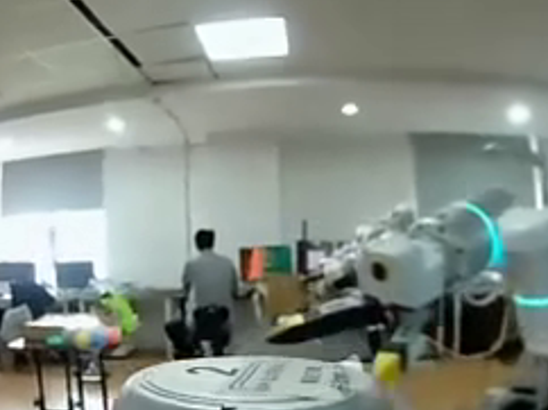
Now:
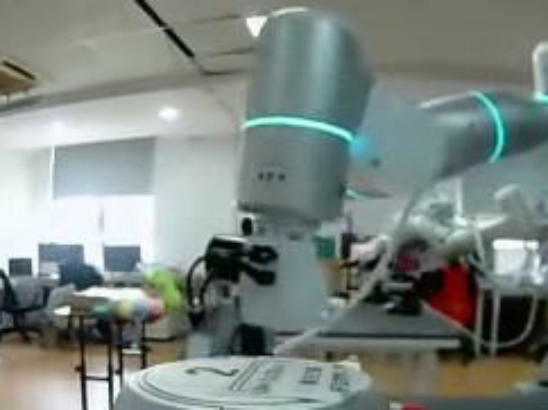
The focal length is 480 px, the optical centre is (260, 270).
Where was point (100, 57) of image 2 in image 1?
[45, 70]
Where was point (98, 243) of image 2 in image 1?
[49, 260]
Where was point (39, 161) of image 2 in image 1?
out of view
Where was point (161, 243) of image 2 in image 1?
[114, 258]
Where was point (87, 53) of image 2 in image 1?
[31, 66]
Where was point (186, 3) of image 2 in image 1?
[133, 11]
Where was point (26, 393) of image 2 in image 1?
out of view
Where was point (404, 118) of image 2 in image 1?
moved
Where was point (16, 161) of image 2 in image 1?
out of view
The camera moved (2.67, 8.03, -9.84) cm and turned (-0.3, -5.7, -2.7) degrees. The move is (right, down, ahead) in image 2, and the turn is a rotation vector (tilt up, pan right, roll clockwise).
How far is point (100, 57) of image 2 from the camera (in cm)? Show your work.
Same point in image 1: (45, 70)
Lens distortion: too large to triangulate
Estimated depth ≈ 348.3 cm
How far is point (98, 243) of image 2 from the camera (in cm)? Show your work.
Same point in image 1: (49, 260)
Lens distortion: too large to triangulate
Estimated depth ≈ 520.4 cm
